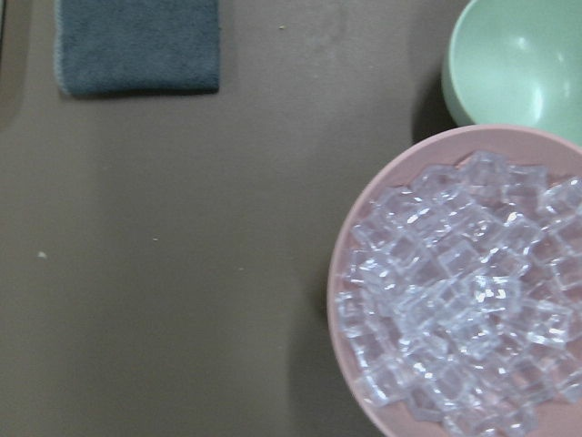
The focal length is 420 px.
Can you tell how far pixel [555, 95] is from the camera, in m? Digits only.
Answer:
0.319
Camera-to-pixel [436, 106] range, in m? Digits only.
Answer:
0.349
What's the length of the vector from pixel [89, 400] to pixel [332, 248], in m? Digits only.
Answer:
0.215
